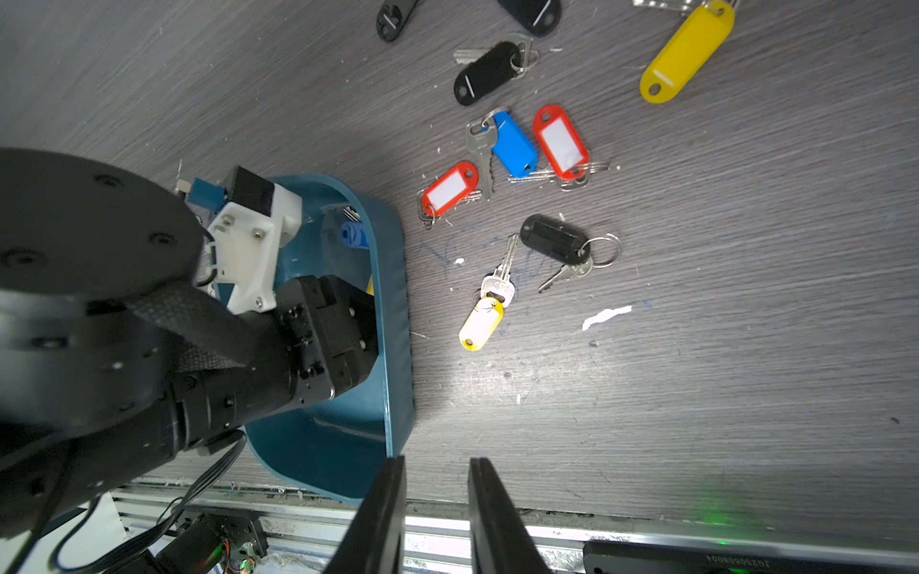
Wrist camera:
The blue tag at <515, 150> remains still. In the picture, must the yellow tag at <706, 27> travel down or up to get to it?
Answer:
down
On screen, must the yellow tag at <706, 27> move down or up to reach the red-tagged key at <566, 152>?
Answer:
down
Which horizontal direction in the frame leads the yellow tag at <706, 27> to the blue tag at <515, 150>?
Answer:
left
